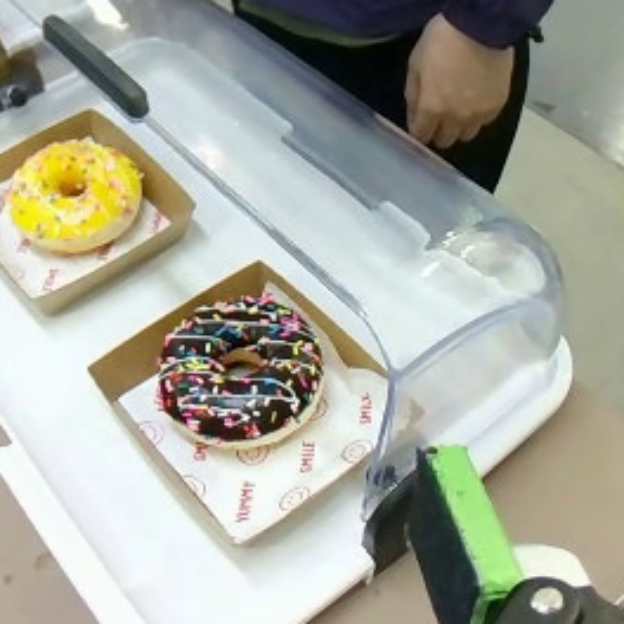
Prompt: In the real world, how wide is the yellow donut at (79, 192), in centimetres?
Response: Roughly 9.2 cm

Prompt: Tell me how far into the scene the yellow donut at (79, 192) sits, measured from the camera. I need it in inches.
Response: Roughly 23.7 in

